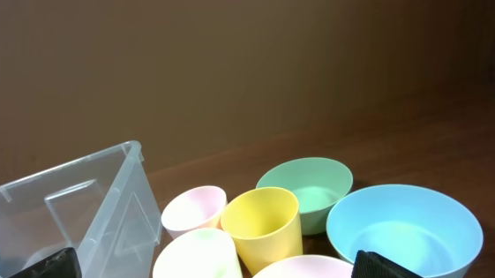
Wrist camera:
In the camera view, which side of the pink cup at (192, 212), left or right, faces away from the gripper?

left

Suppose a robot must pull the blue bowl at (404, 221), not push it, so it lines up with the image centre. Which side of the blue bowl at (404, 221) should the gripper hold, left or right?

left

